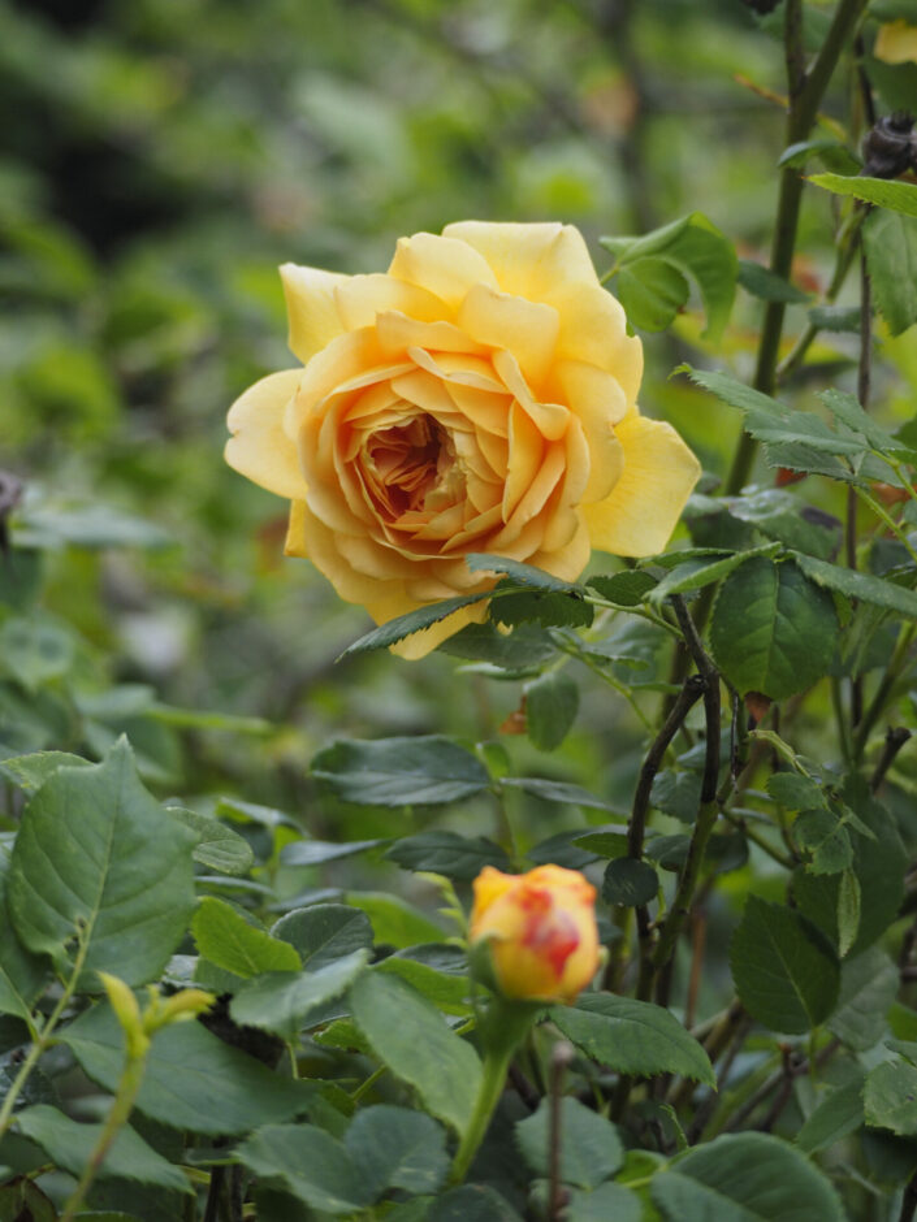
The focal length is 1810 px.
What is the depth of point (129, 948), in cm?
34.6
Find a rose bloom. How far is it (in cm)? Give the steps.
Position in the image: (461, 420)
Endpoints: (226, 447), (667, 424)
Size in pixels = √((667 − 226)² + (447 − 424)²) = 442 px
Physical size ≈ 9.6 cm
Depth = focal length × physical size / size in pixels = 1810 × 9.6 / 442 = 39.3 cm
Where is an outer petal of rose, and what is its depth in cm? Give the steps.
Position in the image: (528, 254)
Endpoints: (442, 233), (595, 271)
Size in pixels = √((595 − 442)² + (271 − 233)²) = 158 px
Physical size ≈ 3.4 cm
Depth = focal length × physical size / size in pixels = 1810 × 3.4 / 158 = 38.9 cm
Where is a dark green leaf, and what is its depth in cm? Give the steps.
Position in the image: (187, 1077)
Endpoints: (60, 1035), (302, 1110)
Size in pixels = √((302 − 60)² + (1110 − 1035)²) = 253 px
Physical size ≈ 4.7 cm
Depth = focal length × physical size / size in pixels = 1810 × 4.7 / 253 = 33.6 cm
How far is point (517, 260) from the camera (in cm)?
39.6
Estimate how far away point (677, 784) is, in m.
0.405
